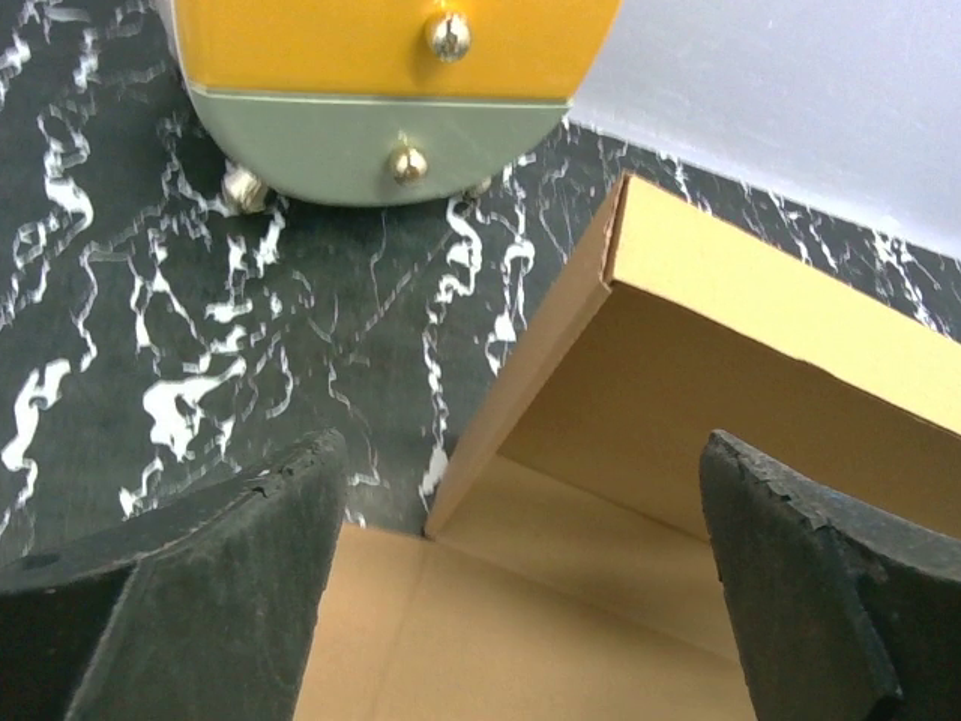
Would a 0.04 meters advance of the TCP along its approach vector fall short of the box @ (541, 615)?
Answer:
nope
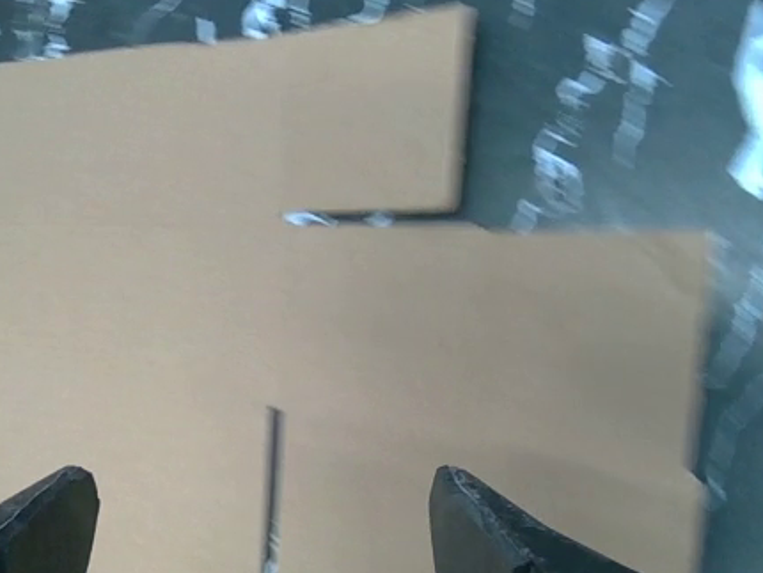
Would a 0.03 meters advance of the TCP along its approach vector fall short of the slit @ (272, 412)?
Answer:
yep
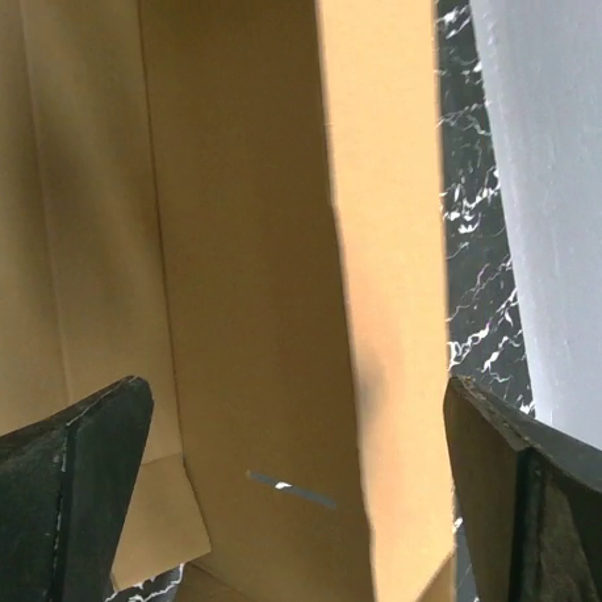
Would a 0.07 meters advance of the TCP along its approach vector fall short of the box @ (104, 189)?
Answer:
yep
